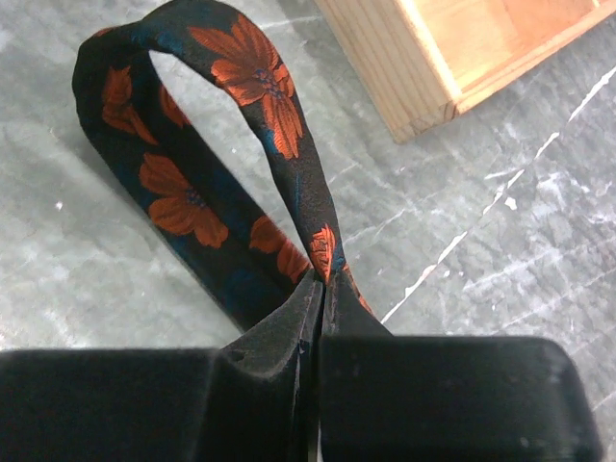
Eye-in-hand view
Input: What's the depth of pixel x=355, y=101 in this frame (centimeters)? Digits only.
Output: 20.1
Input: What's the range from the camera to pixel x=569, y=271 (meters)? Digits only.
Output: 0.242
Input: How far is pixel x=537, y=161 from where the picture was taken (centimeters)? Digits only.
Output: 23.8
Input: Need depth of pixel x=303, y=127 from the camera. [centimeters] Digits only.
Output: 12.4
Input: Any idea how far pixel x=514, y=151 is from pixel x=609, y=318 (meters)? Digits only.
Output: 0.128
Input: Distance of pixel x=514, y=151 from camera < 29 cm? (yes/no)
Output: yes
